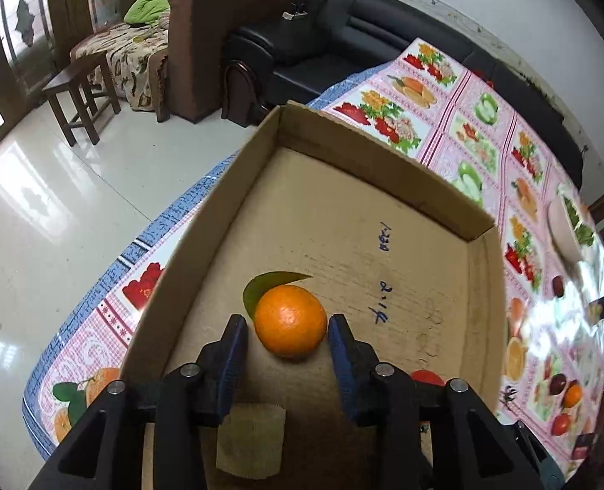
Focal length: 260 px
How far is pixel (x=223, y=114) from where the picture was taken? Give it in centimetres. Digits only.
125.3
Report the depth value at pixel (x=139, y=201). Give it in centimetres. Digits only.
98.4
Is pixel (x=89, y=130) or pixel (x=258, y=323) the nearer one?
pixel (x=258, y=323)
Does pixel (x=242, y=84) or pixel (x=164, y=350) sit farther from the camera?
pixel (x=242, y=84)
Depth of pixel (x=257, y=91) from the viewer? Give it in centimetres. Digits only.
103.3
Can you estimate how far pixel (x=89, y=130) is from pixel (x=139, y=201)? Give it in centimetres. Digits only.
64.0
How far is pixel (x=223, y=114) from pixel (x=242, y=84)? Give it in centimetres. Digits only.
26.5
